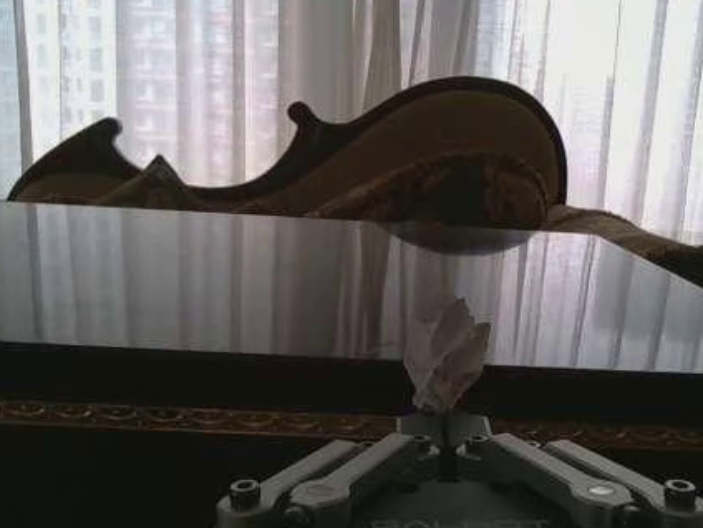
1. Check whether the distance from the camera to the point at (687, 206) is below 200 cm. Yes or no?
no
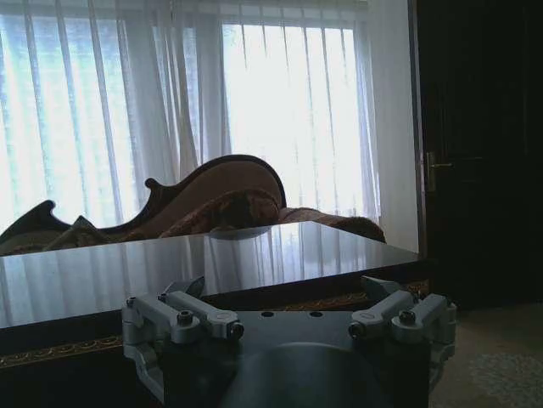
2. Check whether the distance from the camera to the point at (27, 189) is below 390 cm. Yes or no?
yes
